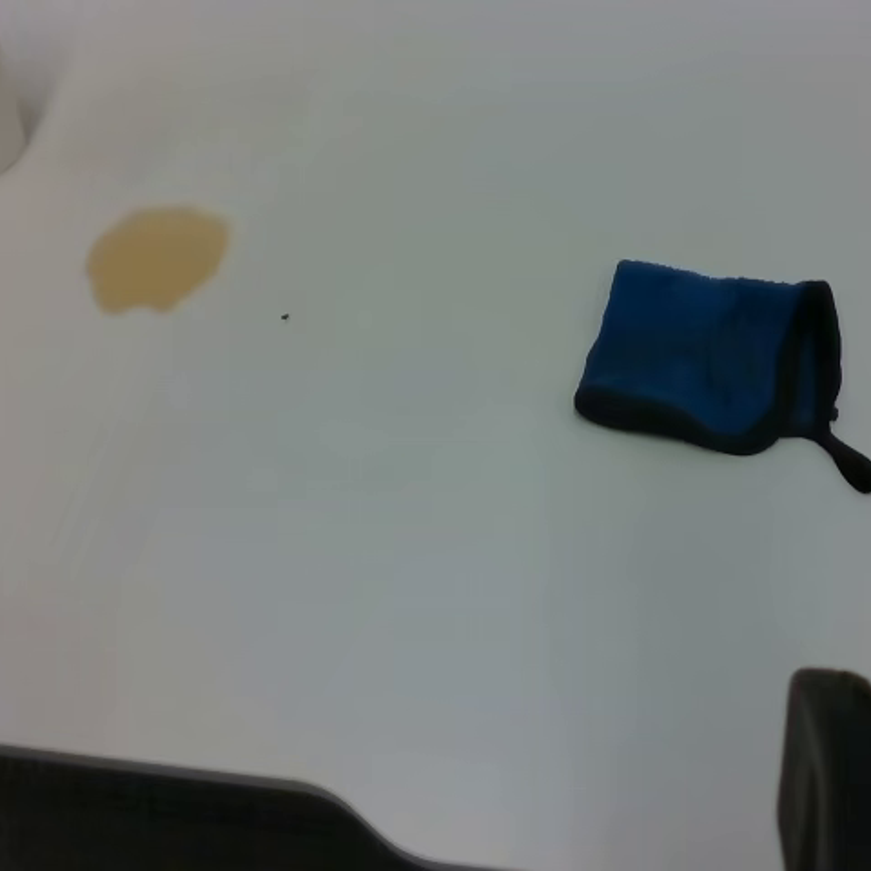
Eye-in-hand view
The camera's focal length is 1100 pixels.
In reality, the tea stain is 7.4 centimetres wide.
The image puts the blue rag at a depth of 57.6 centimetres.
The distance from the camera to the tea stain is 62.2 centimetres.
